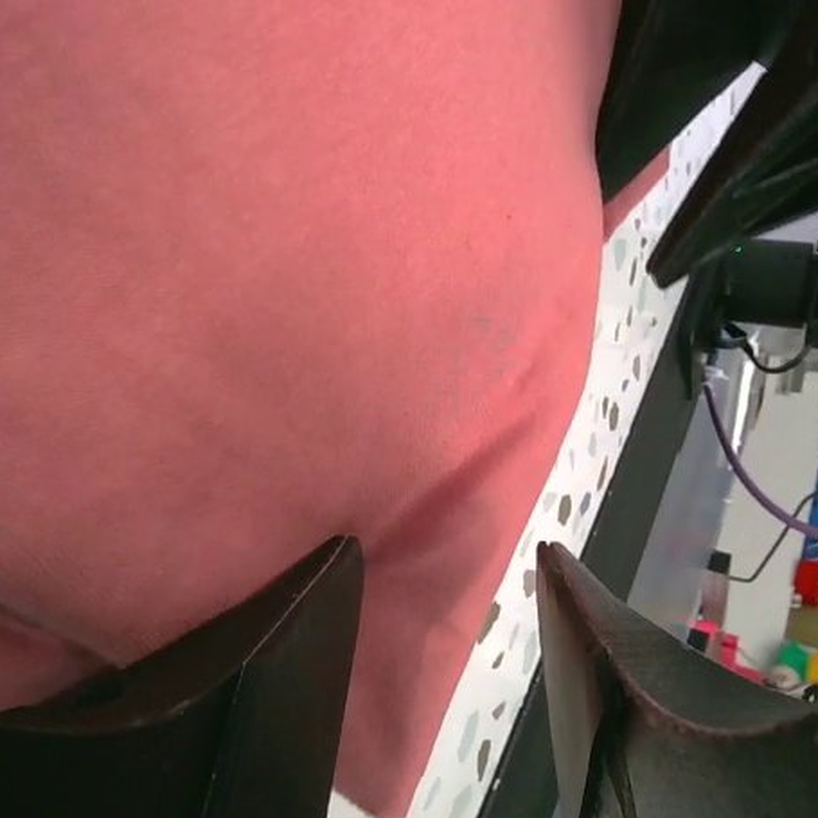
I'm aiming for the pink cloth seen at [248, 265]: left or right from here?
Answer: left
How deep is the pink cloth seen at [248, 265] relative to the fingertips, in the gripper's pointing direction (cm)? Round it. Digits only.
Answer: 2
